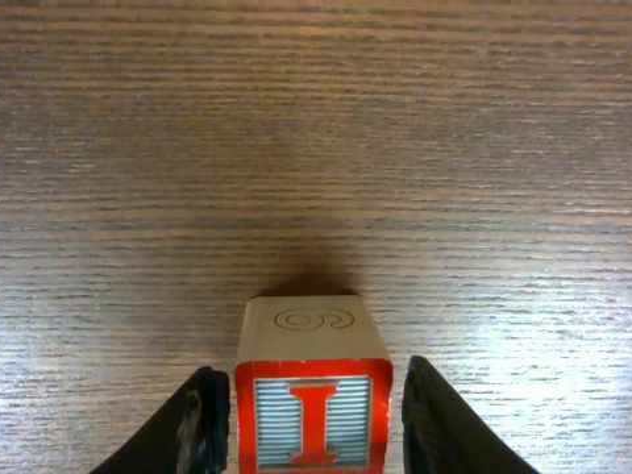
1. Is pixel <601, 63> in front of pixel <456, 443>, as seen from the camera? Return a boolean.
False
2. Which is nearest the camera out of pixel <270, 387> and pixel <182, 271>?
Pixel <270, 387>
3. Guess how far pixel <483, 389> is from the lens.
121 mm
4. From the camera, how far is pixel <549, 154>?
104 mm
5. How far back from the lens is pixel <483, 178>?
105 mm
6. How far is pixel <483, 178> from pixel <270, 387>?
69 mm
